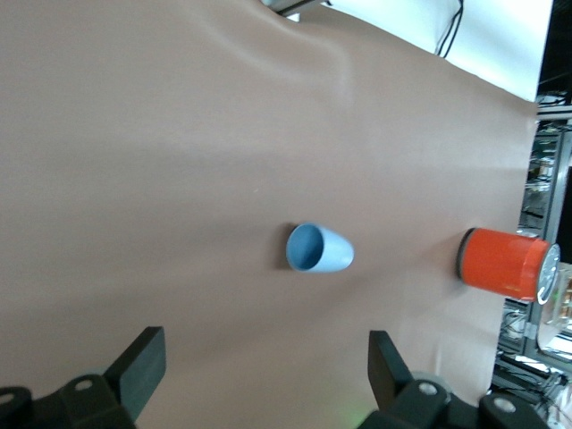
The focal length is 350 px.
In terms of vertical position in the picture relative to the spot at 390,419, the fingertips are further up.
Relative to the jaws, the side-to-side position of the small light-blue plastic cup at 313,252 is 0.052 m to the right.
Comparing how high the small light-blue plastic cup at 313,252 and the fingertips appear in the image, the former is higher.
